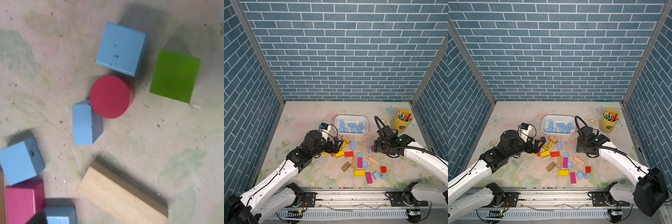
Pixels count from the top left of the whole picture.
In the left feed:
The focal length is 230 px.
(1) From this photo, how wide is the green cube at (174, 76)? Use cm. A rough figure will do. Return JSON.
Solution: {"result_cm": 3}
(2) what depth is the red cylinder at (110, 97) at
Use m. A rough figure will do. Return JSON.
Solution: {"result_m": 0.17}
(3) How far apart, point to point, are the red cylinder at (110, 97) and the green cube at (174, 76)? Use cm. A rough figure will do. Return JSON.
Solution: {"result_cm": 5}
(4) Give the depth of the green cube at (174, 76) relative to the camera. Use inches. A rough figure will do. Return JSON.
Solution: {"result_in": 6}
